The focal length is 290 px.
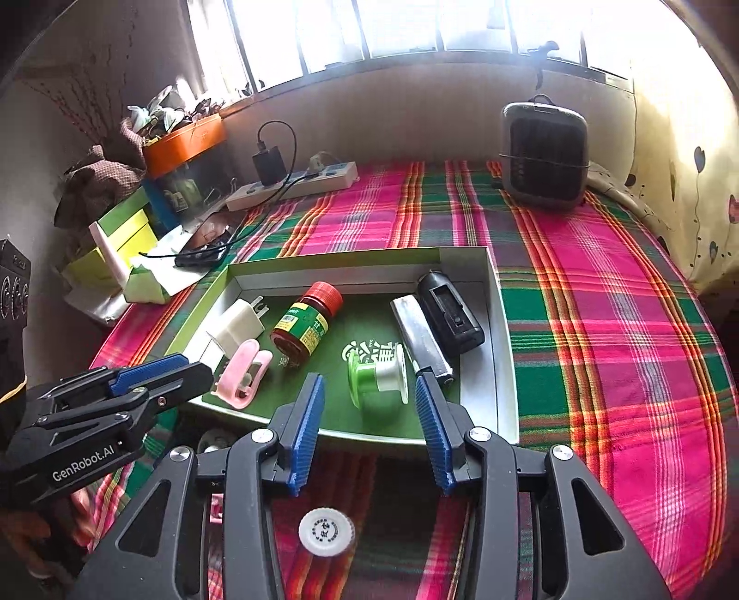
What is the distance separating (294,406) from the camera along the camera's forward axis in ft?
0.313

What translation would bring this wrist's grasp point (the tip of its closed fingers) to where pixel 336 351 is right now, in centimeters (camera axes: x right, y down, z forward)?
(-2.4, -0.7, 7.0)

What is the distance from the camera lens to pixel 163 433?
0.172m

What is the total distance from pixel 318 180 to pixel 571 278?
1.268 feet

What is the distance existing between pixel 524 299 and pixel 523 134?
211 millimetres

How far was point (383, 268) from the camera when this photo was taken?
225 millimetres

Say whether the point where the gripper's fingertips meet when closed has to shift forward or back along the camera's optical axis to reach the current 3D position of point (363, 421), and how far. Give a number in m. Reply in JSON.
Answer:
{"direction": "forward", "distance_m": 0.029}

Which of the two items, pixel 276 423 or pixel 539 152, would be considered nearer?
pixel 276 423

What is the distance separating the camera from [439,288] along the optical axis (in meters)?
0.191

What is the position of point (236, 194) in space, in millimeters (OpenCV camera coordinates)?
(-260, -228, 486)

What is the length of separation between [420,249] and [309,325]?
0.098 metres

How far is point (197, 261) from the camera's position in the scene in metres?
0.323

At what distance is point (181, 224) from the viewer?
54.3 cm

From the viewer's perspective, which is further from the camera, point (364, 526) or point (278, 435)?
point (364, 526)

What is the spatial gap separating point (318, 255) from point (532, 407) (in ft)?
0.640

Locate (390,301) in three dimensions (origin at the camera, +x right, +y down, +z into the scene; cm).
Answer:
(1.8, -0.7, 22.4)

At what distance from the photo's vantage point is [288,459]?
0.237ft

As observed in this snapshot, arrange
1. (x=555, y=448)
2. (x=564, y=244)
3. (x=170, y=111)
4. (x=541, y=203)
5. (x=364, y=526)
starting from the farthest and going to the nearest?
(x=170, y=111)
(x=541, y=203)
(x=564, y=244)
(x=364, y=526)
(x=555, y=448)

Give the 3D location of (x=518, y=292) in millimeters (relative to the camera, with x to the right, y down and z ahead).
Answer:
(122, -14, 206)

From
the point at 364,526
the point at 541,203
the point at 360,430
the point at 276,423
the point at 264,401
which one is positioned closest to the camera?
the point at 276,423

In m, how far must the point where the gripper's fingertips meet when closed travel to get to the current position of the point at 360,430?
0.042

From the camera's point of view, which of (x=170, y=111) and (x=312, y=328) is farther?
(x=170, y=111)

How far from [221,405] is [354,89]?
0.557 meters

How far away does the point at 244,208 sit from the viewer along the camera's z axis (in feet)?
1.553

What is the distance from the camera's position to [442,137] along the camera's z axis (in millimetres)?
447

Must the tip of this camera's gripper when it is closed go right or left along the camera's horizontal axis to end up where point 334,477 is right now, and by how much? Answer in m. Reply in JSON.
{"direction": "left", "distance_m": 0.020}

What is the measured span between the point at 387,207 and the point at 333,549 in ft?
1.170
